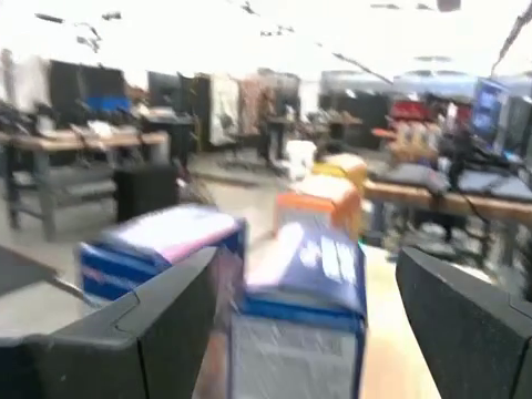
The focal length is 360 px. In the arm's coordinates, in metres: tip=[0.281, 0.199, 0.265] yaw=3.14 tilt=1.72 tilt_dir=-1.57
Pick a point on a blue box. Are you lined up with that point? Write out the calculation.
Blue box: at (298, 320)
Where the gripper would land, going straight down: (312, 285)
Gap right in the image ≈ -0.004 m
Gap up in the image ≈ -0.006 m
Image right, in the arm's axes = (cos(yaw), sin(yaw)) = (cos(3.14), sin(3.14)) = (-1.000, 0.002)
Image up, in the arm's axes = (-sin(yaw), cos(yaw)) = (-0.002, -1.000)
Move = gap right × image right + gap up × image up = -0.004 × (-1.000, 0.002) + (-0.006) × (-0.002, -1.000) = (0.004, 0.006) m
New position = tip + move = (0.281, 0.199) + (0.004, 0.006) = (0.285, 0.205) m
Length of the move = √(0.004² + 0.006²) = 0.007 m
Lined up (within 0.02 m)? 0.007 < 0.02, so yes
